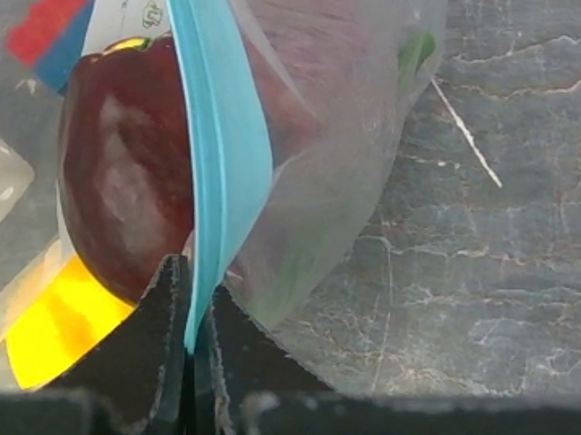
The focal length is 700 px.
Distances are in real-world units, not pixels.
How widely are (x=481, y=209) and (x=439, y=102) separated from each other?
0.175 ft

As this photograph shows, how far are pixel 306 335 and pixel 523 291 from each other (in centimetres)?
10.0

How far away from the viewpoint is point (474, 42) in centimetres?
34.0

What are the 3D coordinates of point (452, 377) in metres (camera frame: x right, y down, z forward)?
(0.072, 0.073, 0.335)

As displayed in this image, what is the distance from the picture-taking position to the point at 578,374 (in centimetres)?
33.0

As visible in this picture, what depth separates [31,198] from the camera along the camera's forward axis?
1.165 ft

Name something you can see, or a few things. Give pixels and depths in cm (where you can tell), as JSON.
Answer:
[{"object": "dark maroon food", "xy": [123, 162]}, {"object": "zipper strip", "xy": [204, 105]}, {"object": "yellow food", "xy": [67, 324], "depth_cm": 23.9}]

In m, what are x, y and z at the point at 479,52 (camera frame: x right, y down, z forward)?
(0.088, -0.078, 0.339)

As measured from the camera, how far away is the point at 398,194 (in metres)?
0.340

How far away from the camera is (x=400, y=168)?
1.118ft

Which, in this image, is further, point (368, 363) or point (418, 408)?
point (368, 363)

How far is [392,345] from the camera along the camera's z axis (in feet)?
1.106

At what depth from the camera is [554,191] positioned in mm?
334

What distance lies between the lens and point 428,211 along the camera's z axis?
338mm

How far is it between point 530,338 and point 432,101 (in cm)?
11.7

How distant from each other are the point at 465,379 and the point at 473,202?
81mm

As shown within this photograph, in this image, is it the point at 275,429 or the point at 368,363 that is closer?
the point at 275,429
